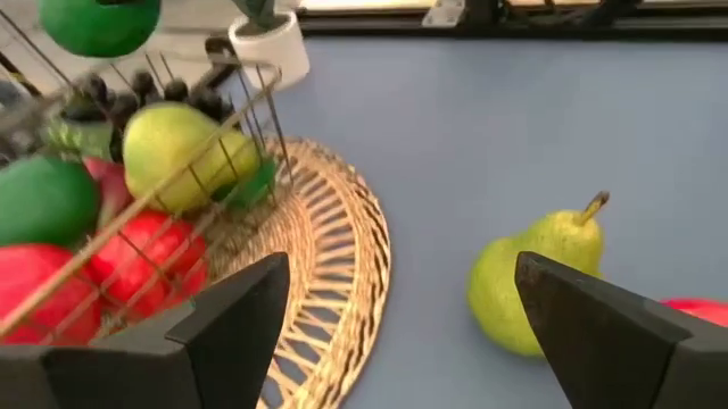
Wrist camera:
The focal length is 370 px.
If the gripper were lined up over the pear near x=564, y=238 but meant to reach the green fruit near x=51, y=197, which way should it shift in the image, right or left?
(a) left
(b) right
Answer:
(a) left
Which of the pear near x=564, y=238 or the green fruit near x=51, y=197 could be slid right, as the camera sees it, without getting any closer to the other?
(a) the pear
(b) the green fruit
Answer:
(a) the pear
